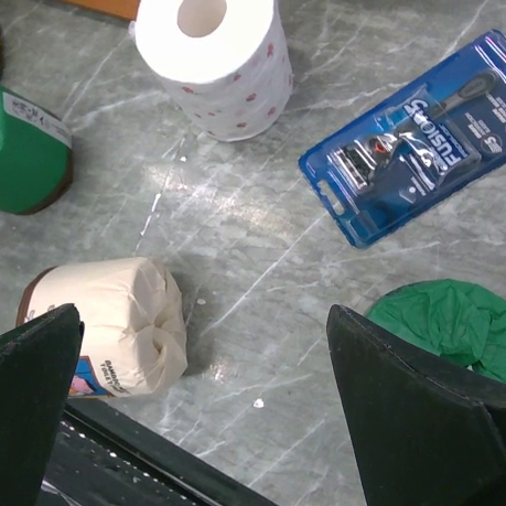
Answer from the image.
[request] Tell me: which way should the gripper move sideways to avoid the blue packet, left or right? Return JSON.
[reply] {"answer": "left"}
[request] Taking the white roll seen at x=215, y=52 as reference, does the blue packet lie to the right or left of it in the picture? Return JSON.
[reply] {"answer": "right"}
